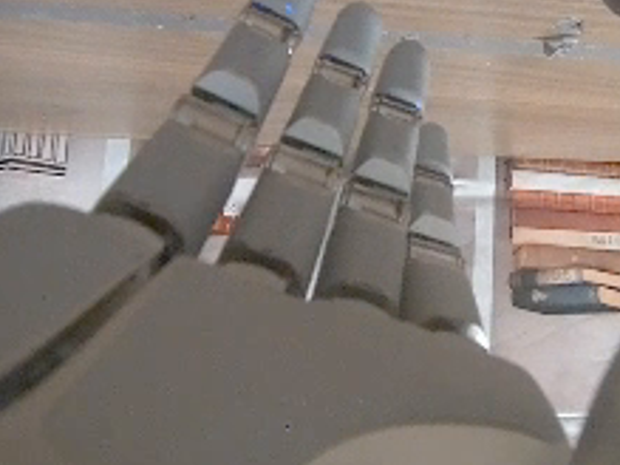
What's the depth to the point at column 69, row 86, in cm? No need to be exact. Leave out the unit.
44

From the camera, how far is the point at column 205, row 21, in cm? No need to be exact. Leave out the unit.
32

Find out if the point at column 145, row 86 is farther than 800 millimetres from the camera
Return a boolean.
False

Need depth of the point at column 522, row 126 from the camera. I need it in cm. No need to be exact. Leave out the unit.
48

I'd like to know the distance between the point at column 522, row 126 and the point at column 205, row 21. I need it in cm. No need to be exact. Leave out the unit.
27

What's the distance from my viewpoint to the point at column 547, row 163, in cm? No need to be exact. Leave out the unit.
59

